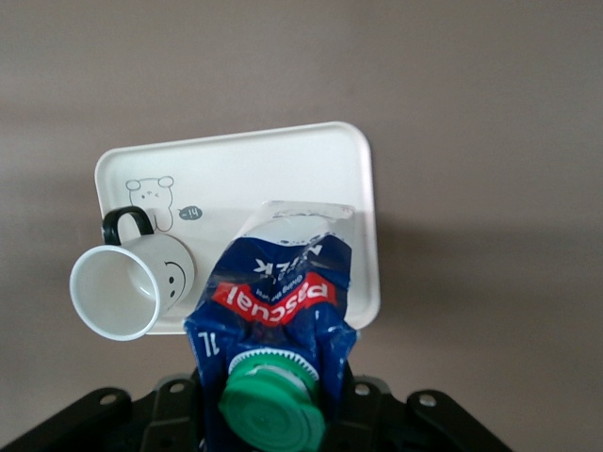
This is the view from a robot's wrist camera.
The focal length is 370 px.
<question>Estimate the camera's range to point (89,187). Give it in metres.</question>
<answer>In this image, the depth of point (89,187) is roughly 0.427 metres.</answer>
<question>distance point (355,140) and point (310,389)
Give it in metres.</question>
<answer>Going straight from point (355,140) to point (310,389) covers 0.289 metres.</answer>
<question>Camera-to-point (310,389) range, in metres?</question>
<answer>The camera is separated from point (310,389) by 0.115 metres.</answer>
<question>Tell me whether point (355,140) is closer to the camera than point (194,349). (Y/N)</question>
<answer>N.</answer>
